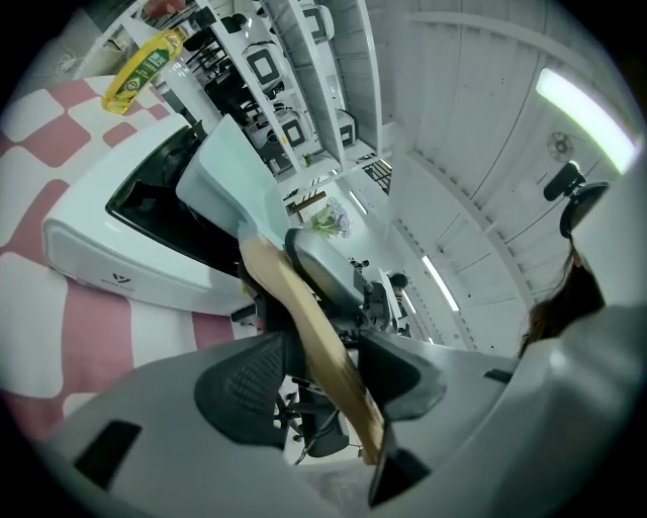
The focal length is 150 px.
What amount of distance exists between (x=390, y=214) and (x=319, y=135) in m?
2.838

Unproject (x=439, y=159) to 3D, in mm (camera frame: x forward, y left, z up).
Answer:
(1644, -1684, 1427)

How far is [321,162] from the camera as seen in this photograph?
1658 millimetres

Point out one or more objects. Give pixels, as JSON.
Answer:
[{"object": "white table-top stove", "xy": [91, 253]}, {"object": "pale green rectangular frying pan", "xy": [226, 182]}, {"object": "yellow oil bottle", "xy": [143, 66]}]

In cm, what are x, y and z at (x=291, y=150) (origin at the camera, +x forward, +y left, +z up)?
(104.3, 24.0, 85.2)

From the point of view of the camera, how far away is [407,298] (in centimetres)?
475.2

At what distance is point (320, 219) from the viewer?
50.4 cm

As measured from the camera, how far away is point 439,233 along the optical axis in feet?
8.251

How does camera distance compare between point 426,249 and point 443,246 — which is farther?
point 426,249

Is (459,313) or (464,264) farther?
(459,313)

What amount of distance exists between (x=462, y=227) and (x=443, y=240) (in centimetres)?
64.8

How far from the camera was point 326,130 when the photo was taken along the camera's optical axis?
1.166 metres

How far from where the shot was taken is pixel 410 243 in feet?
11.731

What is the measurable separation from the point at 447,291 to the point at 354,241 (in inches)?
126.91

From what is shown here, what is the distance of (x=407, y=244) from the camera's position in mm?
3603

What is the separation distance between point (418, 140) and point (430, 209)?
1271 millimetres

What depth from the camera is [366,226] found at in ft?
16.492

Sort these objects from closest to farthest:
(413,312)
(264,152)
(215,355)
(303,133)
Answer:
1. (215,355)
2. (303,133)
3. (264,152)
4. (413,312)
